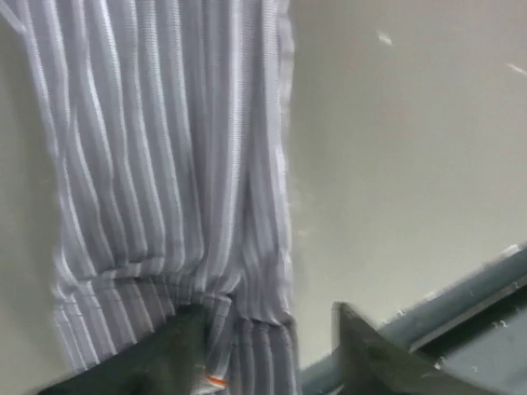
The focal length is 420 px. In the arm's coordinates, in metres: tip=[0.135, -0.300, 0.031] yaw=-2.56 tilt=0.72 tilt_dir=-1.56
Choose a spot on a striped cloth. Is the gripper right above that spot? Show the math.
Striped cloth: at (163, 94)
Where the gripper would land: (266, 313)
Gap right in the picture ≈ -0.030 m
Gap up in the picture ≈ 0.072 m
Picture right, in the arm's axes = (cos(yaw), sin(yaw)) = (cos(-2.56), sin(-2.56)) = (-0.836, -0.549)
Picture up, in the arm's axes = (-sin(yaw), cos(yaw)) = (0.549, -0.836)
Move = gap right × picture right + gap up × picture up = -0.030 × (-0.836, -0.549) + 0.072 × (0.549, -0.836) = (0.065, -0.044) m
New position = tip + move = (0.135, -0.300) + (0.065, -0.044) = (0.200, -0.344) m
Distance to move = √(0.065² + (-0.044)²) = 0.078 m
Lined up (within 0.02 m)? 0.078 ≥ 0.02, so no
